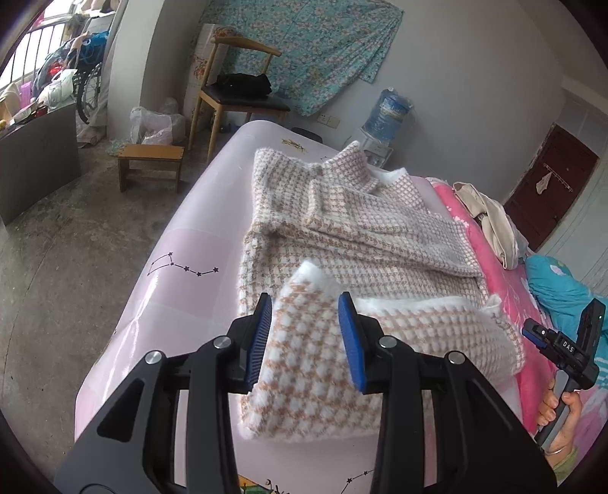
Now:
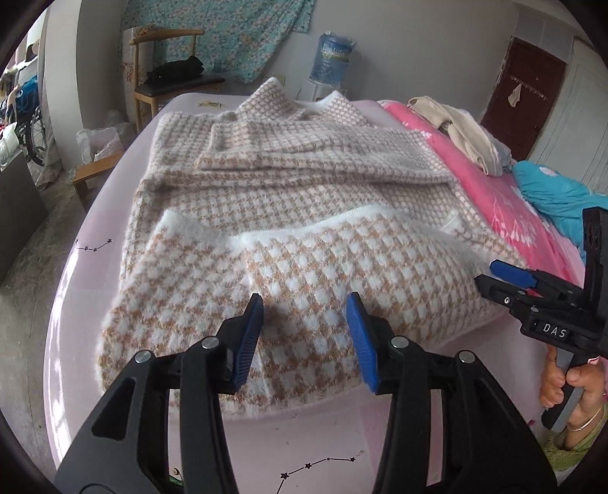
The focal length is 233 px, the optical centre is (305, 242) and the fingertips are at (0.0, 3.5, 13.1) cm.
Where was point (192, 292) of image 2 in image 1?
[337, 348]
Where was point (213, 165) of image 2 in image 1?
[321, 228]
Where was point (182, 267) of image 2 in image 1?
[322, 322]
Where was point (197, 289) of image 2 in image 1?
[340, 345]
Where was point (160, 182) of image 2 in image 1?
[274, 230]
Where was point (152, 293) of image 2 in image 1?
[305, 348]
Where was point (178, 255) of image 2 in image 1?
[316, 309]
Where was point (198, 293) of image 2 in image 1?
[343, 349]
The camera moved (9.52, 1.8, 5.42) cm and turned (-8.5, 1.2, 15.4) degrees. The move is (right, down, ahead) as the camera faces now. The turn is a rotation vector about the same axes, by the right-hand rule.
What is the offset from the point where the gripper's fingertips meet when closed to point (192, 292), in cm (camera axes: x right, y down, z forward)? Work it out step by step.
In image 1: (337, 348)
Lens distortion: too large to triangulate
Depth by eye ≈ 12.6 cm
Right of the camera ≈ -6.8 cm
Down from the camera ≈ 3.0 cm
Offset = (right, down, depth) - fingertips = (-6.8, 3.0, 12.6) - (0.0, 3.5, 13.1) = (-6.8, -0.5, -0.5) cm
Would closing now pinch that exact spot? no
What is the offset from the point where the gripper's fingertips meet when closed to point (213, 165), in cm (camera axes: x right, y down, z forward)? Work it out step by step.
In image 1: (321, 228)
Lens distortion: too large to triangulate
Depth by eye ≈ 21.0 cm
Right of the camera ≈ -9.2 cm
Down from the camera ≈ -7.7 cm
Offset = (right, down, depth) - fingertips = (-9.2, -7.7, 21.0) - (0.0, 3.5, 13.1) = (-9.2, -11.2, 7.9) cm
Would closing now pinch that exact spot? no
